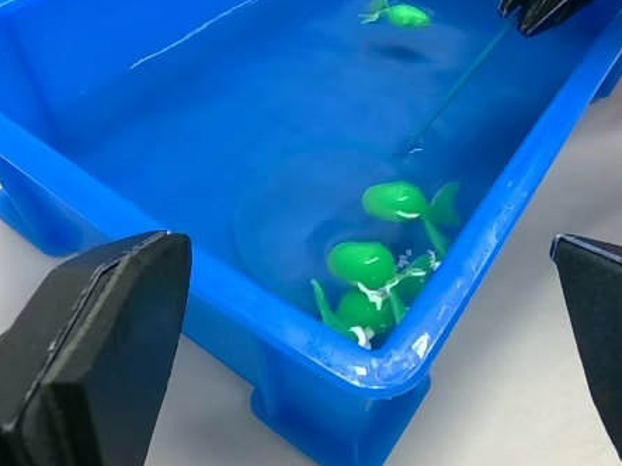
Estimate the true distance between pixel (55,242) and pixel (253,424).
Around 99 mm
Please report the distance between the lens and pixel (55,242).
Around 212 mm
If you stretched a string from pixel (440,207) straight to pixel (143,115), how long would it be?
Around 138 mm
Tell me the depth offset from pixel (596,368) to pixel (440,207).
Around 135 mm
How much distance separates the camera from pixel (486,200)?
Around 146 mm
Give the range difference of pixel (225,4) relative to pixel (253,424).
Around 91 mm
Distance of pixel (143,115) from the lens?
Around 254 mm
